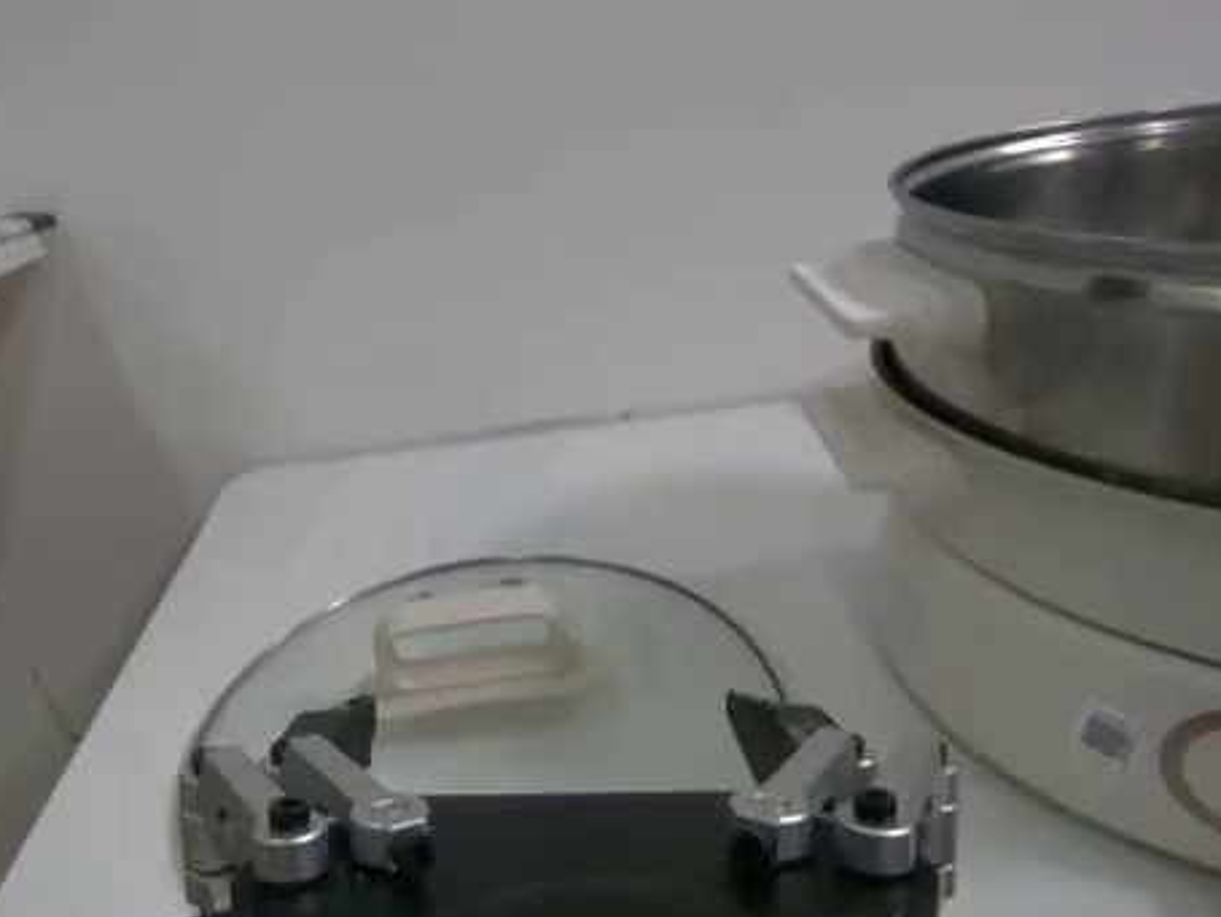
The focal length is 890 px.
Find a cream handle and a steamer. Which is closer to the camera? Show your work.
Cream handle: pixel (474, 660), depth ≈ 41.4 cm
Steamer: pixel (1147, 324), depth ≈ 24.4 cm
Comparison: 24.4 < 41.4
Closer to the camera: steamer
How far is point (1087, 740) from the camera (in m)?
0.306
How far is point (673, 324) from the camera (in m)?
0.689
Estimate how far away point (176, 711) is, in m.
0.471
